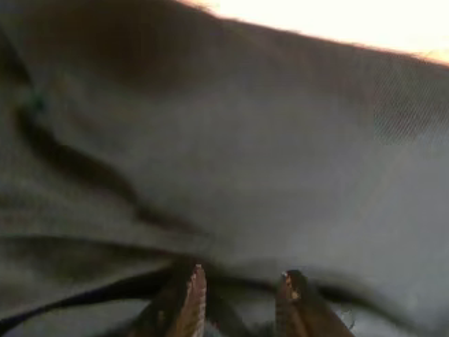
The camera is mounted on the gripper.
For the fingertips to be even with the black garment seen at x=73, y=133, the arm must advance 3 in.
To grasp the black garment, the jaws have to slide left.
